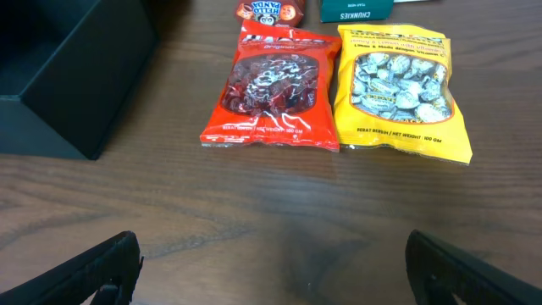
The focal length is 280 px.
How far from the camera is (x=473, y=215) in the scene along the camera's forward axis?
7.65 inches

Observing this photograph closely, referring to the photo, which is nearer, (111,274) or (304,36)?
(111,274)

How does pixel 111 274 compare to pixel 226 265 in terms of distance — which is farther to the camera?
pixel 226 265

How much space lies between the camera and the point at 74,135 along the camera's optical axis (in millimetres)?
214

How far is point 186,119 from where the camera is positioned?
0.260 meters

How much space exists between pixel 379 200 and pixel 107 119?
0.805ft

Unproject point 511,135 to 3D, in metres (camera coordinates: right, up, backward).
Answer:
(0.204, 0.013, -0.228)

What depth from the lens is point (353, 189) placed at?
0.211 m

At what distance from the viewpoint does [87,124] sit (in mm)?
226

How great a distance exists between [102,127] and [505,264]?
324 mm

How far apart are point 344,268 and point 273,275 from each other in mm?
47

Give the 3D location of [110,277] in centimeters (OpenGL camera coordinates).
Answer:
(-4.6, -3.7, -7.9)

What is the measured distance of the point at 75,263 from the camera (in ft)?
0.226

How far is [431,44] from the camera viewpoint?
0.261 m

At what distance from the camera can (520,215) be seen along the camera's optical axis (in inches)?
7.59

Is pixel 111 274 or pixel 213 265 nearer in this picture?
pixel 111 274

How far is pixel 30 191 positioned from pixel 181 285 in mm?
160

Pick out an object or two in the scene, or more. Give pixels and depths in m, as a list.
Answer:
- red bag (273, 97): 0.228 m
